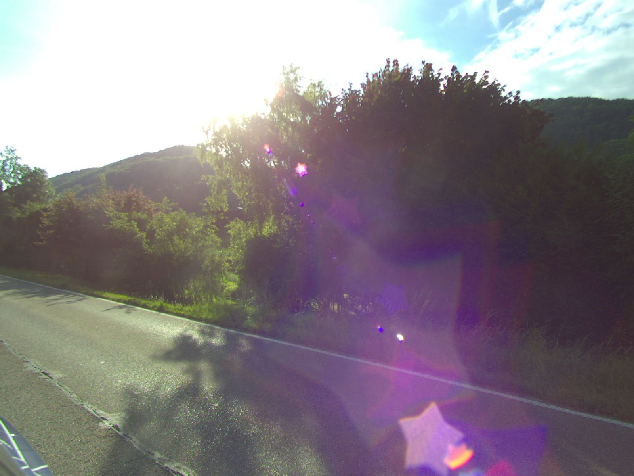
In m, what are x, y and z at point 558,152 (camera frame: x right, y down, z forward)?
(5.10, -1.75, 8.27)

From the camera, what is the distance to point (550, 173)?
824 cm

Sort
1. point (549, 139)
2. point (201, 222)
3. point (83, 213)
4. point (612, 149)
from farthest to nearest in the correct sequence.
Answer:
point (83, 213)
point (201, 222)
point (549, 139)
point (612, 149)

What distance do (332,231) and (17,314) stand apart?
7542 mm

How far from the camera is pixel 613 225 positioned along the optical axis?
7.36 metres

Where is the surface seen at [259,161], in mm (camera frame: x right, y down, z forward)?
(-2108, -2726, 14482)

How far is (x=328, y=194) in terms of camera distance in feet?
32.1

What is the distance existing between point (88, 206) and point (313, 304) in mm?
13714

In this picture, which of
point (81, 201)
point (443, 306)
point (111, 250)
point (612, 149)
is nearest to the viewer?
point (612, 149)

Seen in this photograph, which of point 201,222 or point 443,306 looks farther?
point 201,222

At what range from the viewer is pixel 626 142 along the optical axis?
693cm

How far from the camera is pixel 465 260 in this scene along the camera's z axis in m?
9.01

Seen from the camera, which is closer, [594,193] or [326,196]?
[594,193]

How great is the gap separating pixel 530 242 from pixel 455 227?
151 centimetres

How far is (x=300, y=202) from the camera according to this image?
10.6 metres

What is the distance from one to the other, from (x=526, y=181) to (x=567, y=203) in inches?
41.7

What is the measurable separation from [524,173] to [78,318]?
9.94 m

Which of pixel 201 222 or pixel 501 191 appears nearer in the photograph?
pixel 501 191

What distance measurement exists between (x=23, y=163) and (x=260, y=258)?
4911cm

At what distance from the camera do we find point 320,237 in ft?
35.9

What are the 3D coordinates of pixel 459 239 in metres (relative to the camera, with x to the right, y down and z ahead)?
(3.30, 0.03, 9.08)

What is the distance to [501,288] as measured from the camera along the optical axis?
8.60 metres

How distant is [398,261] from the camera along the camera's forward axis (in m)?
9.57
